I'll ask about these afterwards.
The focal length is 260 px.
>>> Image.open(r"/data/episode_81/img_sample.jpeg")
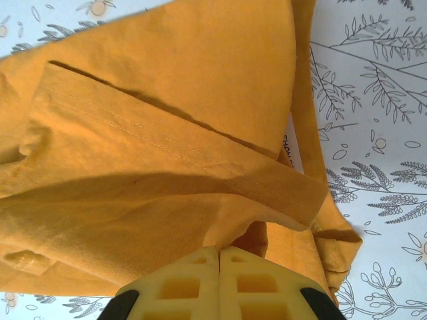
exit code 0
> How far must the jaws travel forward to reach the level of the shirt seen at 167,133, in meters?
Looks like 0.087 metres.
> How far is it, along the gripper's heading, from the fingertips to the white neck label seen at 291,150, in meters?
I'd say 0.080 metres.
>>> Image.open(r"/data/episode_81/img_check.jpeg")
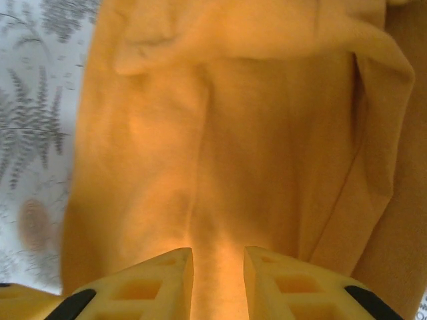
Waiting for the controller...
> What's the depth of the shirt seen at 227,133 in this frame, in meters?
Close to 0.123 metres.
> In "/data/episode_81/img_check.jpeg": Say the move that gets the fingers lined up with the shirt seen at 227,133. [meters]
That's 0.005 metres right and 0.031 metres up.
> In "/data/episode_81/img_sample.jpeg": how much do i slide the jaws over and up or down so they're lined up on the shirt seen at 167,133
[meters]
0.031 metres left and 0.017 metres up, roughly.
